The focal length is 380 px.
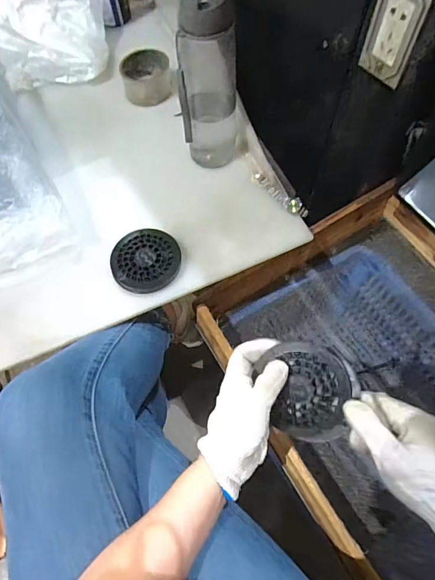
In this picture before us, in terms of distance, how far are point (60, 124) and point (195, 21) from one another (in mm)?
334

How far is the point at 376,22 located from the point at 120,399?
555 millimetres

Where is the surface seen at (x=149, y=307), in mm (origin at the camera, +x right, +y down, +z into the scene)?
(-94, 26, 521)

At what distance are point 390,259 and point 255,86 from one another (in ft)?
1.397

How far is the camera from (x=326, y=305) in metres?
0.687

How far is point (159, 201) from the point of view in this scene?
0.602 metres

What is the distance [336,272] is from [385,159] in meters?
0.195

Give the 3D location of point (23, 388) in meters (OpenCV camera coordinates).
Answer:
(-0.174, 0.089, 0.329)

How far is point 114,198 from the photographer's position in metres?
0.598

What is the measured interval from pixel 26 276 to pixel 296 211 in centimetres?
39.7

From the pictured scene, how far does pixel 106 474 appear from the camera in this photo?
0.336 metres

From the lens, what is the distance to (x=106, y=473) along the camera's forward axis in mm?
336

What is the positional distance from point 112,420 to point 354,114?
0.572 meters

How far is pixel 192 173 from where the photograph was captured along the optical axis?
63.3 centimetres

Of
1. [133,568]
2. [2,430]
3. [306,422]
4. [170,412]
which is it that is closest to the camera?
[133,568]

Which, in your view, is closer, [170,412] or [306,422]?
[306,422]

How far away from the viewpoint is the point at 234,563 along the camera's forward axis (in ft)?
1.125

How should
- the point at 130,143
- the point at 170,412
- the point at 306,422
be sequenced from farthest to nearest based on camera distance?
the point at 170,412 > the point at 130,143 > the point at 306,422

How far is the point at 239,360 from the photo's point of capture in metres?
0.399

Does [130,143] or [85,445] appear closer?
[85,445]

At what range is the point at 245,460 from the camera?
14.00 inches

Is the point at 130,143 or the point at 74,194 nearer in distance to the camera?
the point at 74,194

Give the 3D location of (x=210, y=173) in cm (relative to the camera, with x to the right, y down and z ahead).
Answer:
(-1.2, -18.1, 63.0)
